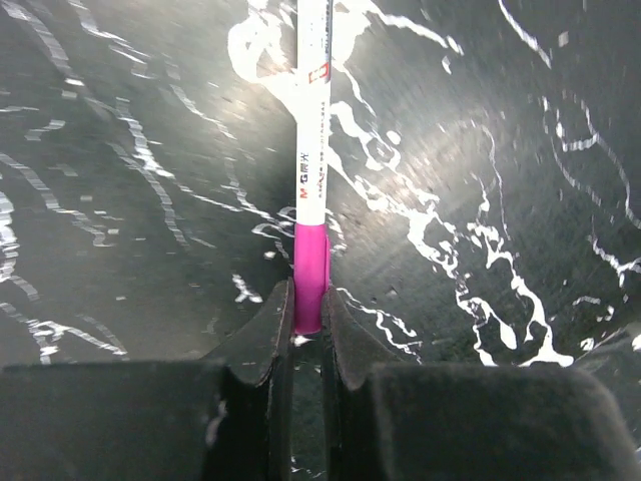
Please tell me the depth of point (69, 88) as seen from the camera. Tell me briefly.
The camera is 15 cm from point (69, 88).
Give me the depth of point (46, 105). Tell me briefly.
Point (46, 105) sits about 15 cm away.
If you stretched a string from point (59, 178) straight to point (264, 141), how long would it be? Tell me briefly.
approx 8 cm
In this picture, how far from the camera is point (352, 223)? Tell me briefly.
17 cm or so.
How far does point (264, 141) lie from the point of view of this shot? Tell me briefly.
16 cm.
